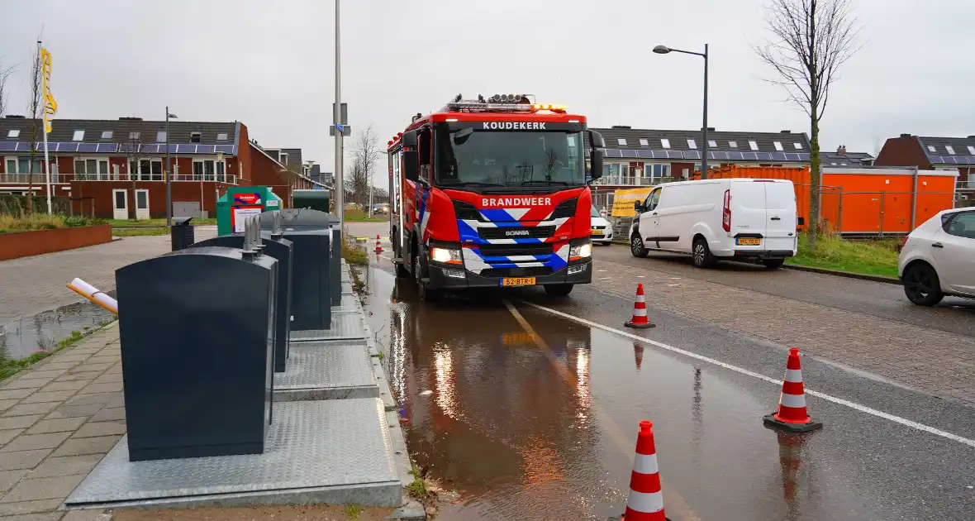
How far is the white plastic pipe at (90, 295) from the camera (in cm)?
471.1
